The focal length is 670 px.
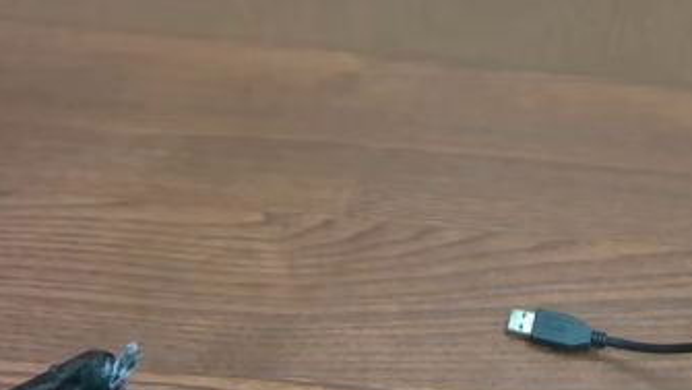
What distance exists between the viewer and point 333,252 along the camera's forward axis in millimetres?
383

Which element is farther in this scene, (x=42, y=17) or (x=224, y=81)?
(x=42, y=17)

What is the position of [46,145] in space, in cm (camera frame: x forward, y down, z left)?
(47.4, -3.3, 19.2)

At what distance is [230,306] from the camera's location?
349mm

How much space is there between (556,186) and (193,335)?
0.247 metres

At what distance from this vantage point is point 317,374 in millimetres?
312

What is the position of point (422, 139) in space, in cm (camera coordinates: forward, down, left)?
(49.1, -4.1, -5.7)

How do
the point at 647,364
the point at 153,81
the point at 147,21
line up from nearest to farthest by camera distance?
the point at 647,364 → the point at 153,81 → the point at 147,21

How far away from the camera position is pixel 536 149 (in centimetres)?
47.9

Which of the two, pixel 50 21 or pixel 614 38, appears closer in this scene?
pixel 614 38

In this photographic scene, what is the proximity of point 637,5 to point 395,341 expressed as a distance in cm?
40.3

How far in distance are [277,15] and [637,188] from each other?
0.348m

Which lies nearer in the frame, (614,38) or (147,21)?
(614,38)

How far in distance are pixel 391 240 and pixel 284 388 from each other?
0.117 m

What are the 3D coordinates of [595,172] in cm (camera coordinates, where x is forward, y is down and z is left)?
(45.6, -1.6, -17.7)

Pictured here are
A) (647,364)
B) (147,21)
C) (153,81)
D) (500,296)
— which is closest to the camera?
(647,364)

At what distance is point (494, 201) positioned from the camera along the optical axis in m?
0.426

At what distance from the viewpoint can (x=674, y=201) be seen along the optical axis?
1.399 feet

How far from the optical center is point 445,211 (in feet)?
1.367

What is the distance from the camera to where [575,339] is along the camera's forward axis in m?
0.315

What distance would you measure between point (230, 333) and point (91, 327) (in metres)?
0.063

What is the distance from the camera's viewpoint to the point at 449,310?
344 mm

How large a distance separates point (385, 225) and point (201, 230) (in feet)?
0.342
